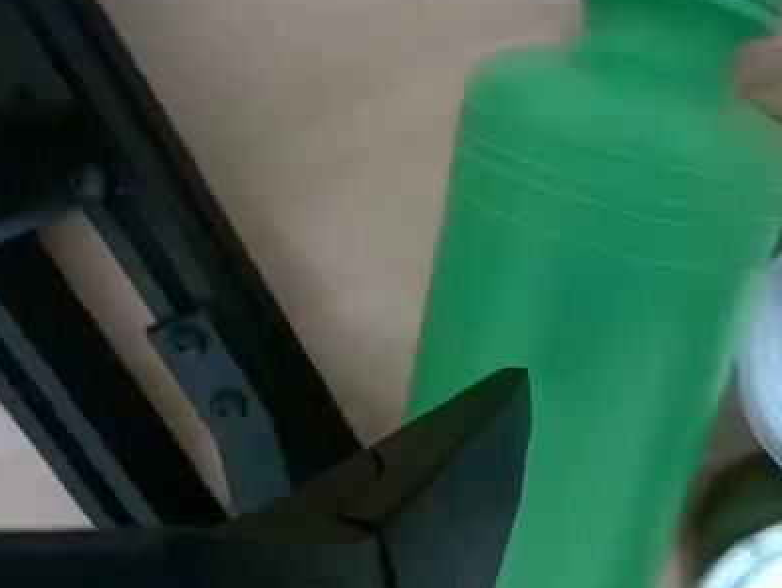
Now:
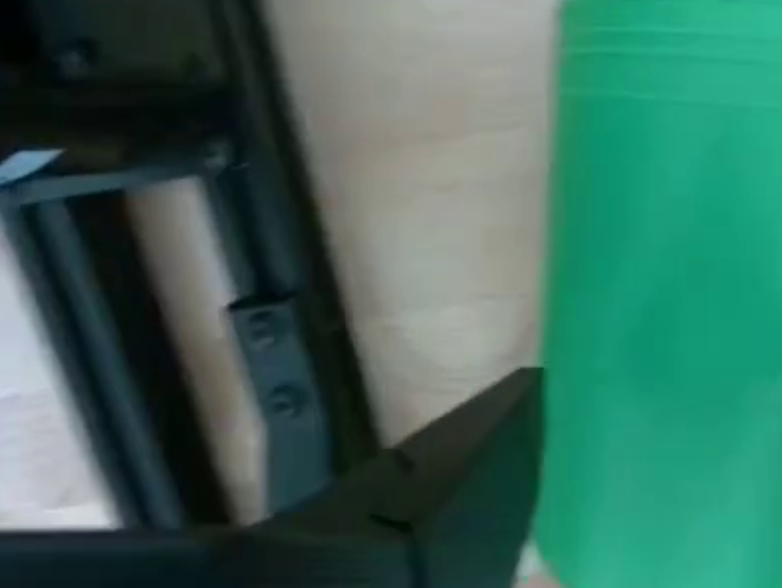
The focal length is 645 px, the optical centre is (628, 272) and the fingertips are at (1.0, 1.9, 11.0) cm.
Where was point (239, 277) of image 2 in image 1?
[148, 297]
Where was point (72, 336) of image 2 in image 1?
[11, 381]
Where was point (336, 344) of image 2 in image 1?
[274, 346]
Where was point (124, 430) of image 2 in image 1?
[79, 452]
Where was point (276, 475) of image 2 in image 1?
[238, 477]
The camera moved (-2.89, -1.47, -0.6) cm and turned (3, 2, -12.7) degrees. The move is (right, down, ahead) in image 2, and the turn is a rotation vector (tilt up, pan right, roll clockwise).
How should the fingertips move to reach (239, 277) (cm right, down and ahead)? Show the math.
Match in image 1: (148, 297)
Lens distortion: small
Corrected for the turn = (148, 297) rotated by (-3, -2, 12.7) degrees = (115, 220)
Disparity in x = 115 - 239 = -124 px
Pixels from centre = 115 - 628 = -513 px
Depth = (focal length * move right - pixels from centre * move ahead) / disparity = (645 * (-2.89) - (-513) * (-0.6)) / (-124) = (-1864.05 - 307.8) / (-124) = -2171.85 / (-124) = 17.5 cm
Right of the camera ~ -10.7 cm
Down from the camera ~ 0.1 cm
From the fingertips = (right, down, depth) - fingertips = (-10.7, 0.1, 17.5) - (1.0, 1.9, 11.0) = (-11.7, -1.8, 6.5) cm
Between the fingers? no
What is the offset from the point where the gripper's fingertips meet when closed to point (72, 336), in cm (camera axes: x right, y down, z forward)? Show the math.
Match in image 1: (11, 381)
Lens distortion: small
Corrected for the turn = (11, 381) rotated by (-3, -2, 12.7) degrees = (-50, 273)
Disparity in x = -50 - 72 = -122 px
Pixels from centre = -50 - 628 = -678 px
Depth = (focal length * move right - pixels from centre * move ahead) / disparity = (645 * (-2.89) - (-678) * (-0.6)) / (-122) = (-1864.05 - 406.8) / (-122) = -2270.85 / (-122) = 18.6 cm
Right of the camera ~ -16.3 cm
Down from the camera ~ 1.9 cm
From the fingertips = (right, down, depth) - fingertips = (-16.3, 1.9, 18.6) - (1.0, 1.9, 11.0) = (-17.3, 0.0, 7.6) cm
Between the fingers? no
